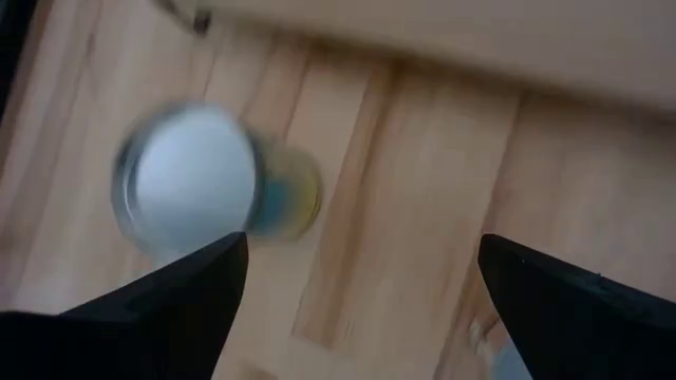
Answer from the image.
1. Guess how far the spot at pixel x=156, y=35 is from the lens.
9.7 in
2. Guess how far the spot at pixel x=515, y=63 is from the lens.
6.4 in
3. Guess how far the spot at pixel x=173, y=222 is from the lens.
5.0 in
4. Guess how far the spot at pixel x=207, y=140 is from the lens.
5.1 in
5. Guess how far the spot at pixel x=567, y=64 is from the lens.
6.2 in
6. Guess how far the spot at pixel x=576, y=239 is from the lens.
7.6 in
